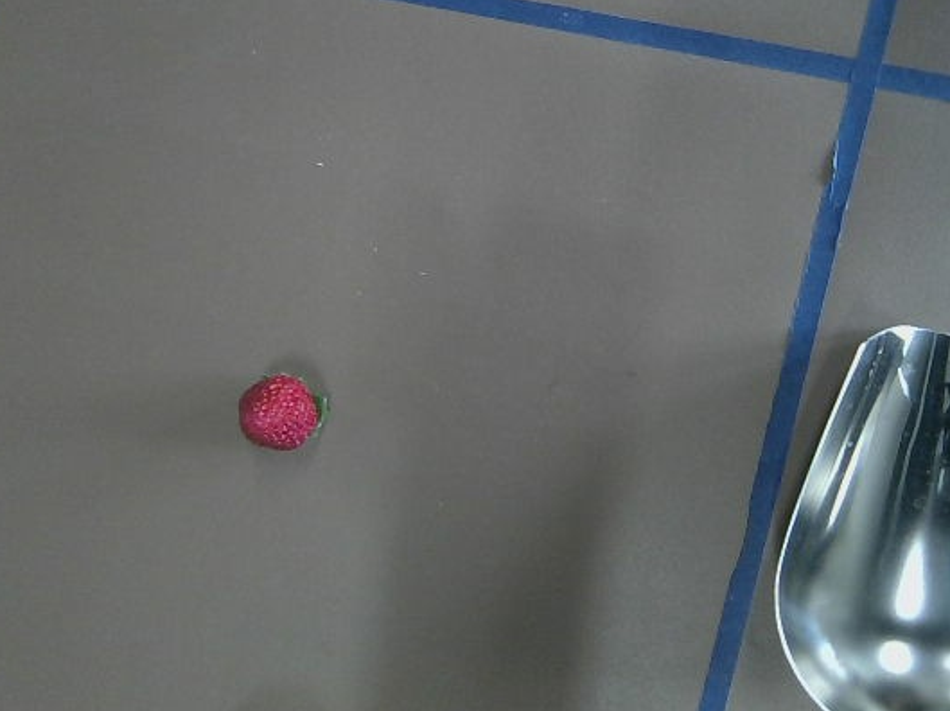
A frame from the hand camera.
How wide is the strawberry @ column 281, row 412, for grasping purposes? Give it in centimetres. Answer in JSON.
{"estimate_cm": 3.1}
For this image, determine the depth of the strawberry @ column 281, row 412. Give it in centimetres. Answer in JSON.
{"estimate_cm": 33.9}
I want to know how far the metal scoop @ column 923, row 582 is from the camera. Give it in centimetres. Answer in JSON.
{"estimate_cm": 30.5}
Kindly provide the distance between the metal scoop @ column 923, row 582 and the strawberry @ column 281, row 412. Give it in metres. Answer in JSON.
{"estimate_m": 0.255}
